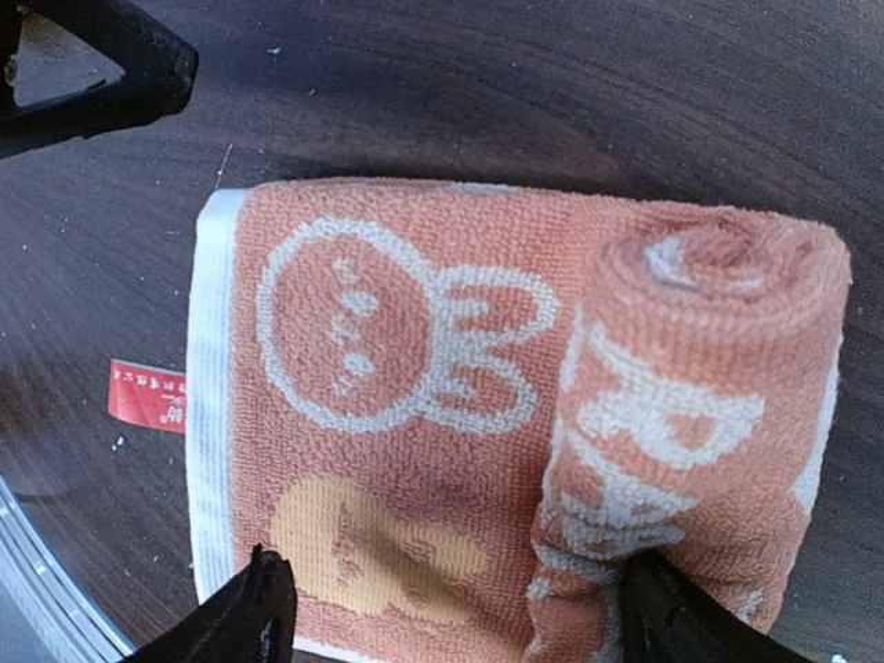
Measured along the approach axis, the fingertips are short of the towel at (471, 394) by 2.2cm.
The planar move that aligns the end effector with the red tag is 11.6cm to the left and 0.3cm up.
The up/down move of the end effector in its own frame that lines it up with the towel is 3.5cm up.
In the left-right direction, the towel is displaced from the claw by 0.3cm to the right.
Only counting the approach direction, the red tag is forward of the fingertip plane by 6.4cm.
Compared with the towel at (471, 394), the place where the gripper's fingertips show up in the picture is lower.
